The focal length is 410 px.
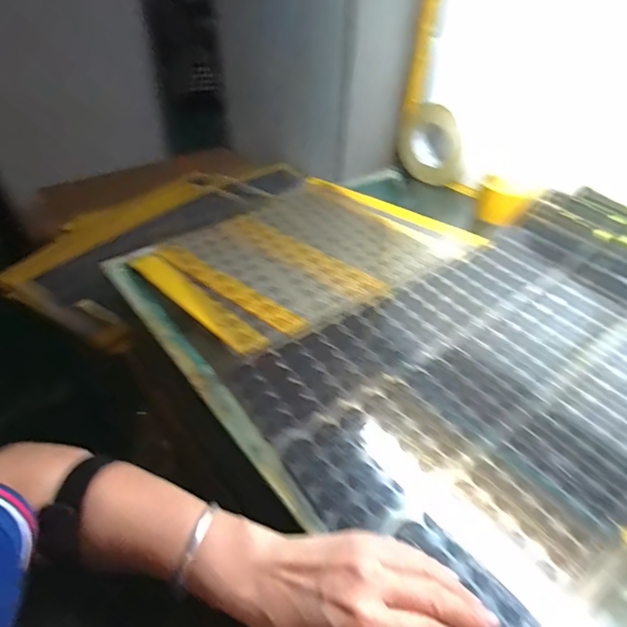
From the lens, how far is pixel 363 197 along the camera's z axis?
0.801 metres

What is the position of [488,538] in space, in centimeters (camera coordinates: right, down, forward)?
(13.5, 17.4, 32.0)

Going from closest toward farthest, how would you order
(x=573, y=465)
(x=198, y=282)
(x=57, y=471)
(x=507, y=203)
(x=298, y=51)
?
(x=57, y=471), (x=573, y=465), (x=198, y=282), (x=507, y=203), (x=298, y=51)

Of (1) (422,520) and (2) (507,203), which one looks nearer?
(1) (422,520)

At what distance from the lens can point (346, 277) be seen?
22.66 inches

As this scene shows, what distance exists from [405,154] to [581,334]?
1.706 feet

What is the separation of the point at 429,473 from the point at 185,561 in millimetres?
205

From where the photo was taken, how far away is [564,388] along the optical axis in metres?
0.440

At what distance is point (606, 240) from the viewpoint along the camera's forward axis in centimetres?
59.4

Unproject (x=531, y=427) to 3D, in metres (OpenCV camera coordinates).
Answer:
(0.209, 0.109, 0.397)

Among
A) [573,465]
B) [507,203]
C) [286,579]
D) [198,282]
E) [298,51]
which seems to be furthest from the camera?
[298,51]

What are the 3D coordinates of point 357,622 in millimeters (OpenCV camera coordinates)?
(24, 167, 223)

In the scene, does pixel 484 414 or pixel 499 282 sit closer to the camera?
pixel 484 414

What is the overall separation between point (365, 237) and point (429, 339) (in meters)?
0.243

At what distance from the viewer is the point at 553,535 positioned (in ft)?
1.059

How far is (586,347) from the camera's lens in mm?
486

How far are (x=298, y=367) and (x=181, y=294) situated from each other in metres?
0.197

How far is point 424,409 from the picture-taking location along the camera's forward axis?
40.8cm

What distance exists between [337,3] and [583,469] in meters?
1.089

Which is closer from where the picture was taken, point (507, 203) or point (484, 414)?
point (484, 414)

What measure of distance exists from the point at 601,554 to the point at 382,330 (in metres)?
0.279

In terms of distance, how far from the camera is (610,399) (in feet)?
1.410

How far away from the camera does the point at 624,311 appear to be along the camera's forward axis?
530mm
